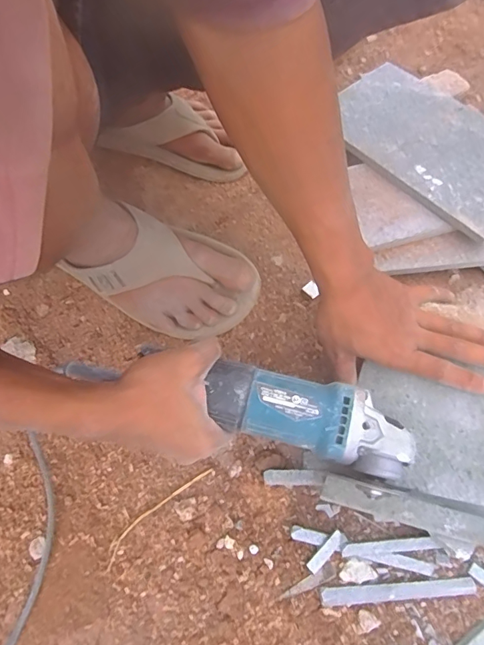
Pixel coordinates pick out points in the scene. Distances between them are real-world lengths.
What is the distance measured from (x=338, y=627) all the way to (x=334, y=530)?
0.279ft

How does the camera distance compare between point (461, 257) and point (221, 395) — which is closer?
point (221, 395)

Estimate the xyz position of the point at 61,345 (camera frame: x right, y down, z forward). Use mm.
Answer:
(-211, 27, 509)

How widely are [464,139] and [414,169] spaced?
0.080 metres

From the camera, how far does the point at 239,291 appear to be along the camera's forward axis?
0.485m

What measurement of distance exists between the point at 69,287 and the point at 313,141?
13.37 inches

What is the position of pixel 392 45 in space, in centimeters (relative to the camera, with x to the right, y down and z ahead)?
(23.7, -43.7, 68.9)

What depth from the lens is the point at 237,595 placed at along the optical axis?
43.1cm

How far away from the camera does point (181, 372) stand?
13.33 inches

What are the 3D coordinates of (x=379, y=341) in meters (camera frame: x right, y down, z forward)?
(0.126, 0.018, 0.400)

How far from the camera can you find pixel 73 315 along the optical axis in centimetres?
51.3

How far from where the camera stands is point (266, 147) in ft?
1.041

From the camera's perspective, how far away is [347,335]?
1.326 ft

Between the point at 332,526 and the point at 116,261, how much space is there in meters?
0.353

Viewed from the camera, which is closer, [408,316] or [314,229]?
[314,229]

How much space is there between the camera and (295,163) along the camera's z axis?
0.321m

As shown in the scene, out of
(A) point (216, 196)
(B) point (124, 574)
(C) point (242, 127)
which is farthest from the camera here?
(A) point (216, 196)

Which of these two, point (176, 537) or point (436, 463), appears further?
point (176, 537)

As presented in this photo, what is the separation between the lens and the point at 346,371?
431 millimetres

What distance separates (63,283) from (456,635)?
55.3cm

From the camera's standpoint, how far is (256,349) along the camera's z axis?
19.49 inches

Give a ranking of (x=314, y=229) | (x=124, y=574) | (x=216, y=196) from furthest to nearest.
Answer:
(x=216, y=196) → (x=124, y=574) → (x=314, y=229)

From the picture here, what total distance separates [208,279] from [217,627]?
34.7 centimetres
